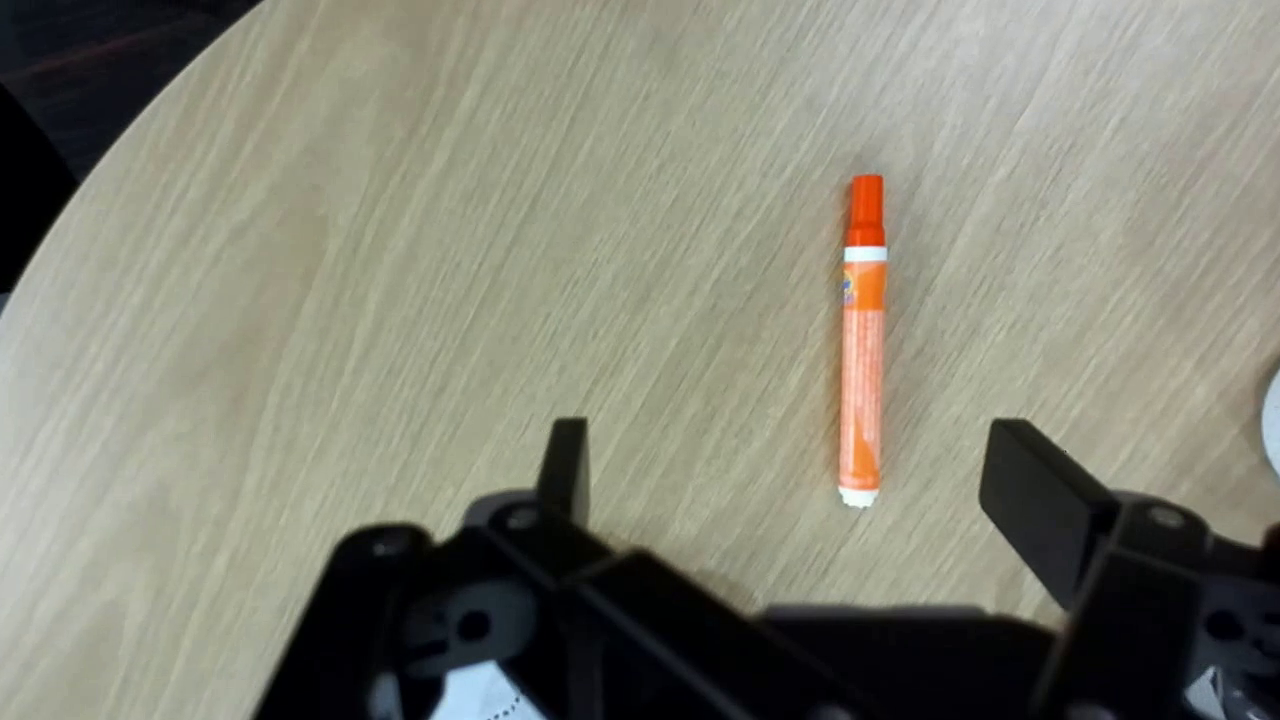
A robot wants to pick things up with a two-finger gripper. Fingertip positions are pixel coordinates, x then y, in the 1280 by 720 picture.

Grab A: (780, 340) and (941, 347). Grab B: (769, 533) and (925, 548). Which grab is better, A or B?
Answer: A

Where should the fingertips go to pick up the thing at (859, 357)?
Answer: [[812, 343], [907, 343]]

